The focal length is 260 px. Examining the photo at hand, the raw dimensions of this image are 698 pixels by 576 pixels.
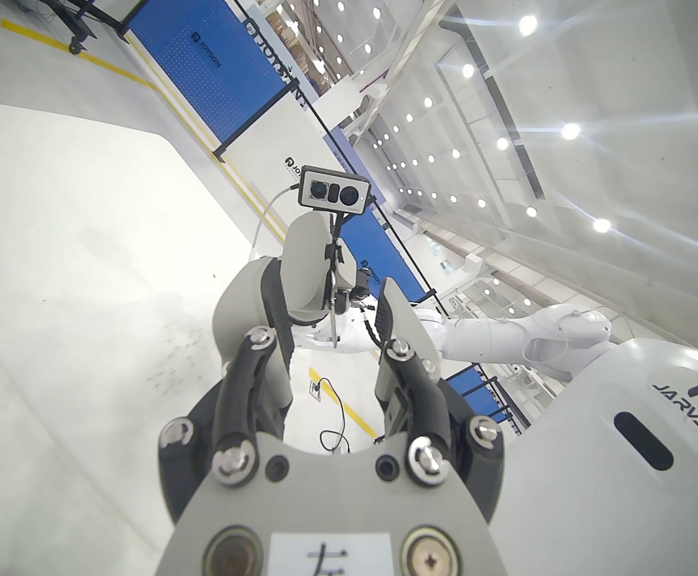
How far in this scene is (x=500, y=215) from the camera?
5.924 meters

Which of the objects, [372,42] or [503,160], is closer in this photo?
[503,160]

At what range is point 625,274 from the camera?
157.99 inches

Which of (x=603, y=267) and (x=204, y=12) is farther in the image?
(x=603, y=267)

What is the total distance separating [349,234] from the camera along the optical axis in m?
3.445

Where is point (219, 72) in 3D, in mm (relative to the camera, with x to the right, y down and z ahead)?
(-1234, -2210, 2534)

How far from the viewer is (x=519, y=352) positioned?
50.5 cm

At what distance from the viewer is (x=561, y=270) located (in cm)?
519.8

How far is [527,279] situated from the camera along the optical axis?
17.492 feet

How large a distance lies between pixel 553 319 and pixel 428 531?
1.838 ft

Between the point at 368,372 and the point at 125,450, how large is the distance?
351.7 centimetres

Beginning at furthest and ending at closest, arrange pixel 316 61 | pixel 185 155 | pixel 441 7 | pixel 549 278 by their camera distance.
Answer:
pixel 316 61 > pixel 549 278 > pixel 441 7 > pixel 185 155

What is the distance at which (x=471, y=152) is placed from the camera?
218.11 inches

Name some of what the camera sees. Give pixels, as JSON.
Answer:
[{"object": "thin silver key blade", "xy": [332, 322]}]

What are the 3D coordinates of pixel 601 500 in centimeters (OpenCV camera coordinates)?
(28.2, 22.8, 24.6)

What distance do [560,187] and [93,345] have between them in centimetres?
630.2

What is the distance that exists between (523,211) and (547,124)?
5.799ft

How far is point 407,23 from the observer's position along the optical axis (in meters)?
4.734
